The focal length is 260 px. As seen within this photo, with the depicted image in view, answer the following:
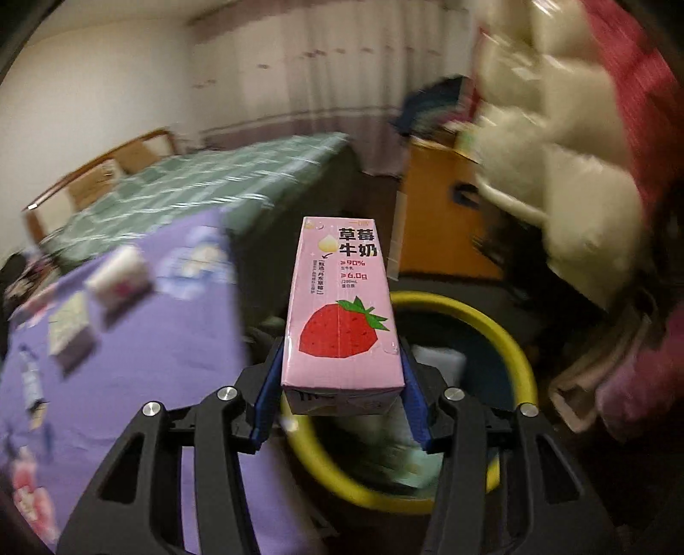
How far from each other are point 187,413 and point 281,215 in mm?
938

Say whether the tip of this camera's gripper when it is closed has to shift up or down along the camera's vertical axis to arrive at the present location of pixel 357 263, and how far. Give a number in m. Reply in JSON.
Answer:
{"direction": "up", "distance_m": 0.044}

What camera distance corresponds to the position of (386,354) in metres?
0.098

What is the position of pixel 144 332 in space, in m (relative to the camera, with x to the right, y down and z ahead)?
(-0.205, 0.056, 0.217)

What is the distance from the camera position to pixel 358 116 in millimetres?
2312

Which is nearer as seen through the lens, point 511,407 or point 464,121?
point 511,407

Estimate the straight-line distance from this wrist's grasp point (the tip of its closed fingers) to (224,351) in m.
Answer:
0.112

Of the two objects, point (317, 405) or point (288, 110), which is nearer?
point (317, 405)

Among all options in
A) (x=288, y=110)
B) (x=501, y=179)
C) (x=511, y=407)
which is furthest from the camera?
(x=288, y=110)

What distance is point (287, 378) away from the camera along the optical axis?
0.090 m

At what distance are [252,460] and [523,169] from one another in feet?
1.143

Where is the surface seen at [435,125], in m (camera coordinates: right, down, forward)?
(0.690, -1.096, 1.553)

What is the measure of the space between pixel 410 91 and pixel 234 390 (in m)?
2.910

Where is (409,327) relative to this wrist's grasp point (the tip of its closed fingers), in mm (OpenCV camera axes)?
(82, 21, 172)

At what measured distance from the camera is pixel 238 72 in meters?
2.189

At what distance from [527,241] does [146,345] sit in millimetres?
455

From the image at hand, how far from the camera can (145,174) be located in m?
1.725

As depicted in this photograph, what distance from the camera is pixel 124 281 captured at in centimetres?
24.1

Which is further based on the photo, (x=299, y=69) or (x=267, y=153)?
(x=299, y=69)

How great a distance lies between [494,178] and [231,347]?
33.8 centimetres

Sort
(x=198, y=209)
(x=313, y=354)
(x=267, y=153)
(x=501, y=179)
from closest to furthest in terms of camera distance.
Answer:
(x=313, y=354)
(x=501, y=179)
(x=198, y=209)
(x=267, y=153)

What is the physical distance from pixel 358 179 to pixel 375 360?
208.4cm

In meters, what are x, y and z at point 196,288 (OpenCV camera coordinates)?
(-0.158, 0.011, 0.259)

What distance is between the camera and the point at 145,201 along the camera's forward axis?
1280 millimetres

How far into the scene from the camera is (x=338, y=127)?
7.964 ft

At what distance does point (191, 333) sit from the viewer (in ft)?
0.689

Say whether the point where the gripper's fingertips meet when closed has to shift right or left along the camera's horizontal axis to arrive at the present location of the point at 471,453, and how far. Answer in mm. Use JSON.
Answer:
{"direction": "right", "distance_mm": 31}
